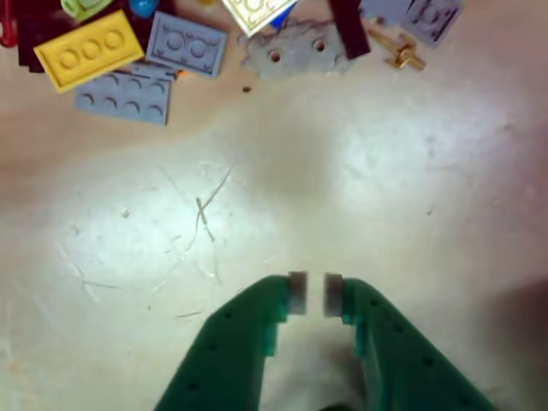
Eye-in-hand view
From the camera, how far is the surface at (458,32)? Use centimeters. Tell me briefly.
The surface at (458,32) sits 12.0 cm from the camera.

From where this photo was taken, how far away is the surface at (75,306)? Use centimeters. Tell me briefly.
Seen from the camera, the surface at (75,306) lies at a depth of 14.2 cm.

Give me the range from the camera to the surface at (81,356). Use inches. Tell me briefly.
Along the camera's viewing axis, the surface at (81,356) is 5.9 in out.

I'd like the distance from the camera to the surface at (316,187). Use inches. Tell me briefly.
The camera sees the surface at (316,187) at a depth of 5.4 in.

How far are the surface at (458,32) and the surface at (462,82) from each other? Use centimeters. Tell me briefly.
The surface at (458,32) and the surface at (462,82) sit about 2.0 cm from each other.

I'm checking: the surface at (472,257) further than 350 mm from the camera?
no

